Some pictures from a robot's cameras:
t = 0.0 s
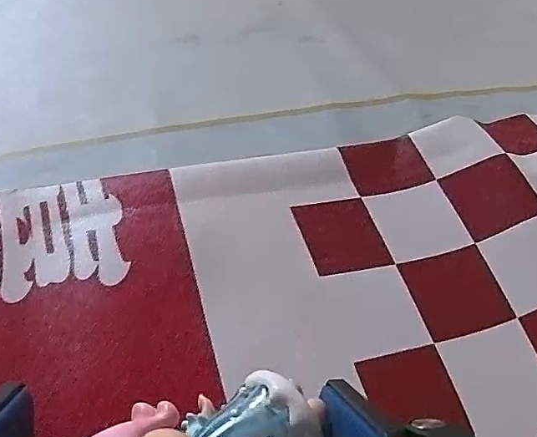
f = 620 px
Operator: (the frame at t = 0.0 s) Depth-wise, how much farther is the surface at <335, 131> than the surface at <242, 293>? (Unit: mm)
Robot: about 65 mm
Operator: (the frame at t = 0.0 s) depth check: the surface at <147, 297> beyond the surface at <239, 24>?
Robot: no
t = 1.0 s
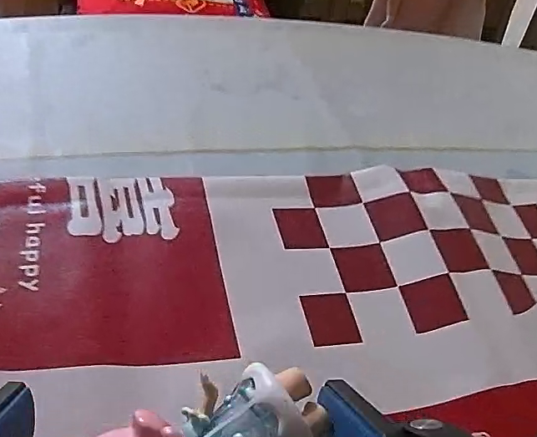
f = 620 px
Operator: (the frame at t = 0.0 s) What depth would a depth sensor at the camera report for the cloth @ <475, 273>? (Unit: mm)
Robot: about 206 mm
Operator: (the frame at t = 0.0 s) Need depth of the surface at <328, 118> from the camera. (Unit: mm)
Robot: about 263 mm
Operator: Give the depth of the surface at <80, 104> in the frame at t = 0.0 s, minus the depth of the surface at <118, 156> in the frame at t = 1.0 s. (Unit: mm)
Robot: -123 mm
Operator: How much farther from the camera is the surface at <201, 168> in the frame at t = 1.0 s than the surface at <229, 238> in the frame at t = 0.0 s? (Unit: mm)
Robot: 181 mm
